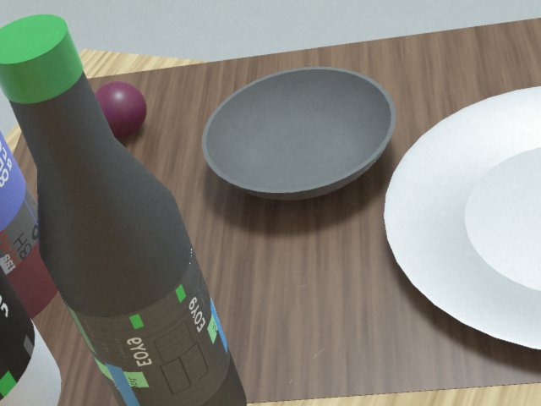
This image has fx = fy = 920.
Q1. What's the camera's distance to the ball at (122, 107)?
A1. 630 mm

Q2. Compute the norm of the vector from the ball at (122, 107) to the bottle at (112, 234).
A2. 290 mm

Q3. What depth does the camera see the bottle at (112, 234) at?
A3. 353 mm

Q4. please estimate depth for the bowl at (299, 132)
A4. 617 mm

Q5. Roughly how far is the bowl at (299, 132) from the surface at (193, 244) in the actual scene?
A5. 113 mm

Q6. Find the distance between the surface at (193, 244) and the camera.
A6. 564 mm

